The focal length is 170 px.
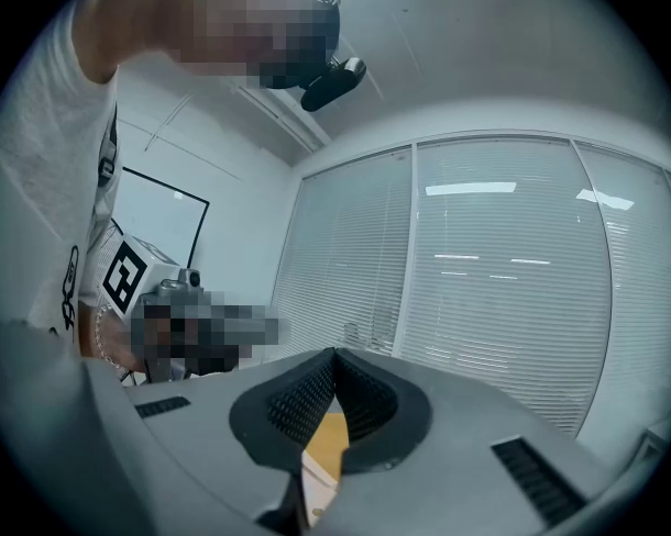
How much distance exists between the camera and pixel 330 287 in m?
1.05

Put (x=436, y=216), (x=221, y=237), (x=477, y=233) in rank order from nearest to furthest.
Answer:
(x=477, y=233) → (x=436, y=216) → (x=221, y=237)

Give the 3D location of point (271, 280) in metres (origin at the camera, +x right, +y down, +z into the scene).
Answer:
(-0.591, 0.119, 1.464)

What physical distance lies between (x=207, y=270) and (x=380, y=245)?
134.1 cm

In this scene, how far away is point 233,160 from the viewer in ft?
4.24

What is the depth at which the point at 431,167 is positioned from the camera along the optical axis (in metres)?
0.86

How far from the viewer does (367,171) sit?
3.669 ft

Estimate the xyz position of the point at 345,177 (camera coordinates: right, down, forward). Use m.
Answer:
(0.087, -0.728, 1.227)

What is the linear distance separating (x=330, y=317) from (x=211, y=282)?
40.68 inches

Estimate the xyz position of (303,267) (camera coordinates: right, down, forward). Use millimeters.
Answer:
(-245, -4, 1238)

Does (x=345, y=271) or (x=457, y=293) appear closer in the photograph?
(x=457, y=293)

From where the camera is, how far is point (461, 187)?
0.74 meters

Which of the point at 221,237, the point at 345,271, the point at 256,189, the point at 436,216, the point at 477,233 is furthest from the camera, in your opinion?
the point at 256,189

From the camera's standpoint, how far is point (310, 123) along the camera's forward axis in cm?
130.3

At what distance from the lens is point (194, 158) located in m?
1.02

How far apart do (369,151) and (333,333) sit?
4.421 feet

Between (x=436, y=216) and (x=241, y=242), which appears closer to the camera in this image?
(x=436, y=216)

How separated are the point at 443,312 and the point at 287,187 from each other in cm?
181.7

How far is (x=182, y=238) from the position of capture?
92.5cm

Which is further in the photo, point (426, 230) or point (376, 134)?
point (376, 134)

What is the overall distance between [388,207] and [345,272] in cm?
49.0

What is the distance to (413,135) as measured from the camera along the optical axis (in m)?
0.97

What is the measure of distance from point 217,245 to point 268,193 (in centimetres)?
75.5
